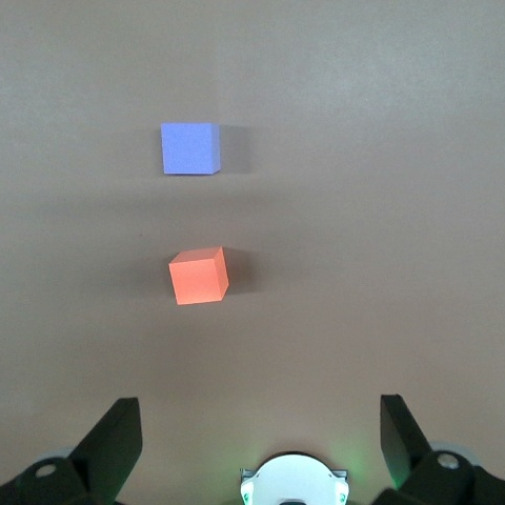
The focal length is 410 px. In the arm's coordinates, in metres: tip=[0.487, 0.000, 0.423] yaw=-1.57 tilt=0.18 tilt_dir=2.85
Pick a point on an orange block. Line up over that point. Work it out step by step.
Orange block: pixel (199, 277)
Where the gripper would land: (292, 209)
Gap right in the picture ~ -0.126 m
Gap up in the picture ~ -0.083 m
Picture right, in the arm's axes = (cos(yaw), sin(yaw)) = (cos(-1.57), sin(-1.57)) = (0.001, -1.000)
Picture up, in the arm's axes = (-sin(yaw), cos(yaw)) = (1.000, 0.001)
Move = gap right * picture right + gap up * picture up = -0.126 * (0.001, -1.000) + (-0.083) * (1.000, 0.001) = (-0.083, 0.126) m
New position = tip + move = (0.487, 0.000) + (-0.083, 0.126) = (0.404, 0.126) m
Distance to move = sqrt((-0.083)**2 + 0.126**2) = 0.151 m
Lined up before the move (within 0.02 m)? 0.151 >= 0.02, so no
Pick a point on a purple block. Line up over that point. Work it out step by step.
Purple block: pixel (190, 148)
Where the gripper would land: (292, 209)
Gap right in the picture ~ -0.124 m
Gap up in the picture ~ 0.087 m
Picture right, in the arm's axes = (cos(yaw), sin(yaw)) = (cos(-1.57), sin(-1.57)) = (0.001, -1.000)
Picture up, in the arm's axes = (-sin(yaw), cos(yaw)) = (1.000, 0.001)
Move = gap right * picture right + gap up * picture up = -0.124 * (0.001, -1.000) + 0.087 * (1.000, 0.001) = (0.087, 0.124) m
New position = tip + move = (0.487, 0.000) + (0.087, 0.124) = (0.574, 0.124) m
Distance to move = sqrt(0.087**2 + 0.124**2) = 0.151 m
Lined up before the move (within 0.02 m)? 0.151 >= 0.02, so no
